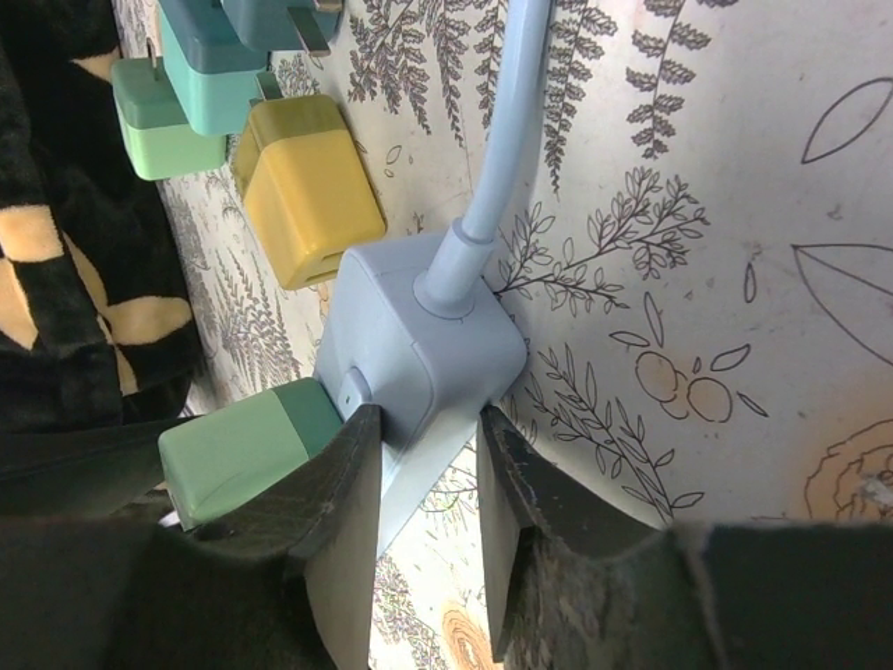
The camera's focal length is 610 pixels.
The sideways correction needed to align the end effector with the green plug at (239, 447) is 0.05 m left.
